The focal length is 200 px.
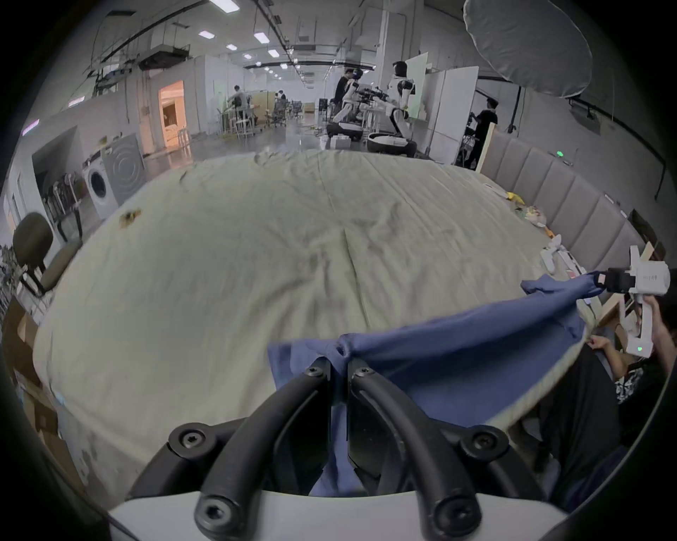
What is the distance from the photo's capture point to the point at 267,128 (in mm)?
4751

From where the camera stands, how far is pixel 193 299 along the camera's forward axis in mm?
249

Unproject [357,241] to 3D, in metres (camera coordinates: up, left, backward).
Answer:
(0.057, -0.035, -0.371)

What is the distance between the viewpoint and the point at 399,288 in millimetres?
299

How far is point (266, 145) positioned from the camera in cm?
311.5

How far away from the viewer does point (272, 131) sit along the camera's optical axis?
436.7 cm

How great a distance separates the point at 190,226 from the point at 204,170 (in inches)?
19.12

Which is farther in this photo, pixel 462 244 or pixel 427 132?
pixel 427 132

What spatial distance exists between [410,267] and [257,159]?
0.789 metres

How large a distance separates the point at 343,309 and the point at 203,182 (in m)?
0.671

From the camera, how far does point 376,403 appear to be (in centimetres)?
6.7

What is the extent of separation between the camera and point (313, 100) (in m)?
4.898

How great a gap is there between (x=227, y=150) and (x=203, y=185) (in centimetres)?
348.0

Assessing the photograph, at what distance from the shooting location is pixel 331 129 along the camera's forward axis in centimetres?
321.8

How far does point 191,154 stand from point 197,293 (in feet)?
15.820

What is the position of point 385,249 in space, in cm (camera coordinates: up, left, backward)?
(4.0, -8.6, -36.2)

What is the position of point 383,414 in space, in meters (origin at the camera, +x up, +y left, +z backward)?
(-0.053, -0.017, -0.061)

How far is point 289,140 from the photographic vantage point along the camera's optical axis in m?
3.468

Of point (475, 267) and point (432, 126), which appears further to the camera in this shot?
point (432, 126)

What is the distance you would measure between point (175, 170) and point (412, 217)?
3.744 feet

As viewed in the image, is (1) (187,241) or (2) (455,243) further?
(2) (455,243)

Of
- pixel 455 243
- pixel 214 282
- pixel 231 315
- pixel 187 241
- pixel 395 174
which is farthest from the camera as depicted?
pixel 395 174

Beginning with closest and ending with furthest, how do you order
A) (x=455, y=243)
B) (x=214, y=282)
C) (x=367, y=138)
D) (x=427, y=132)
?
1. (x=214, y=282)
2. (x=455, y=243)
3. (x=367, y=138)
4. (x=427, y=132)
